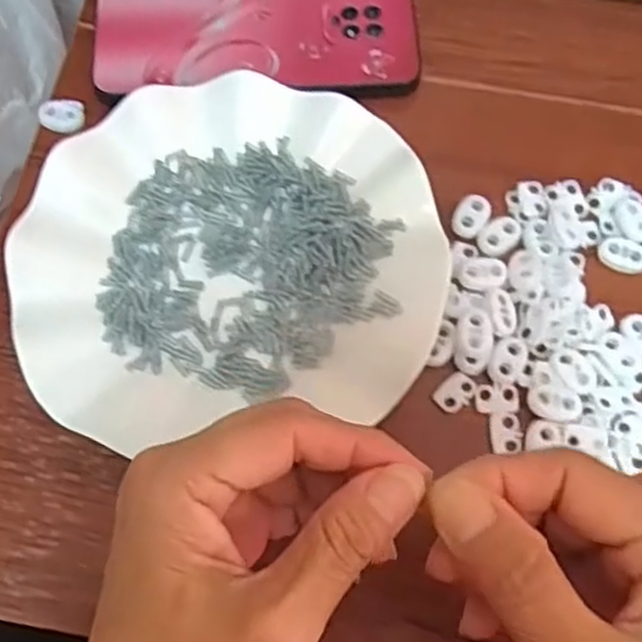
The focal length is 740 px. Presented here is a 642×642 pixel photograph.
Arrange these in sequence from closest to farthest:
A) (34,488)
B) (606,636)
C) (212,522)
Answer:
1. (606,636)
2. (212,522)
3. (34,488)

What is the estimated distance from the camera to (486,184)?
0.359 metres

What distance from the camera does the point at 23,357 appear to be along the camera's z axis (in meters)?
0.301

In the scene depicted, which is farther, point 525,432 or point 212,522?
point 525,432

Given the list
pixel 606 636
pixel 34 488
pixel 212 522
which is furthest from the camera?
pixel 34 488

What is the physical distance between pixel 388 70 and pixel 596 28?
0.395 ft

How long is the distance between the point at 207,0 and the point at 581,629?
1.117 feet

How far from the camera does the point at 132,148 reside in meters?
0.346

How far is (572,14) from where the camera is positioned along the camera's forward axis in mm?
401

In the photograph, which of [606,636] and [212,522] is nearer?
[606,636]

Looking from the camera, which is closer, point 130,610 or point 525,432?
point 130,610

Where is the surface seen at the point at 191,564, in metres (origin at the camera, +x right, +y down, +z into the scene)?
(-0.035, 0.066, 0.199)

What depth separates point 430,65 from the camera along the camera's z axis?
389 mm

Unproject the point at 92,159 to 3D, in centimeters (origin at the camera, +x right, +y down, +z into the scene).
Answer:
(-10.6, -7.5, 34.0)

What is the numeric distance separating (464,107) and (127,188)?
0.175 meters

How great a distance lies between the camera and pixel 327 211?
1.113 feet

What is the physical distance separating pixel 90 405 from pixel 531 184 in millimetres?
229

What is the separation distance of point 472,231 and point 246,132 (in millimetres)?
118

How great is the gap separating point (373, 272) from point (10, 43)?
450 mm

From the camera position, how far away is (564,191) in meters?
0.359

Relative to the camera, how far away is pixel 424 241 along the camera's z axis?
32.8cm

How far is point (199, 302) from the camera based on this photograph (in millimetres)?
333

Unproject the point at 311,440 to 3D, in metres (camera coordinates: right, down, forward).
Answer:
(-0.003, 0.035, 0.215)
